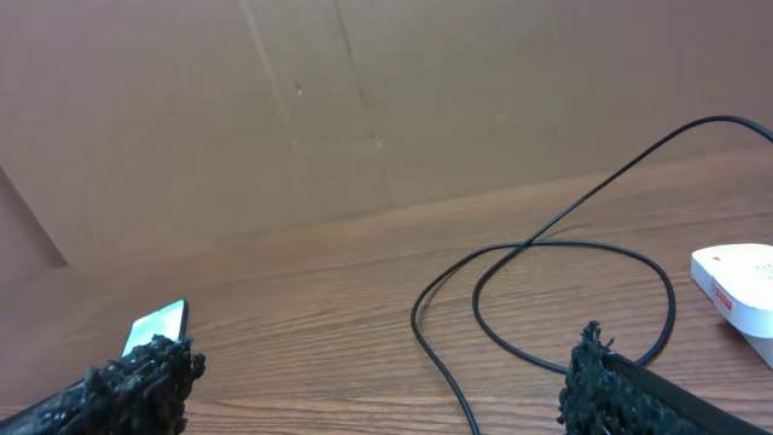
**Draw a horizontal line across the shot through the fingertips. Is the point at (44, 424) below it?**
yes

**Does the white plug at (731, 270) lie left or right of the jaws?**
right

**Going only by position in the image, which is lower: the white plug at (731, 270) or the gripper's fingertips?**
the gripper's fingertips

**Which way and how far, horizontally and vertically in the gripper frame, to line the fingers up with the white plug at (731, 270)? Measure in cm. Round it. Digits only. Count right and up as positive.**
26, -9

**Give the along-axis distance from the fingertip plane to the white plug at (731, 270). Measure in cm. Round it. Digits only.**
18

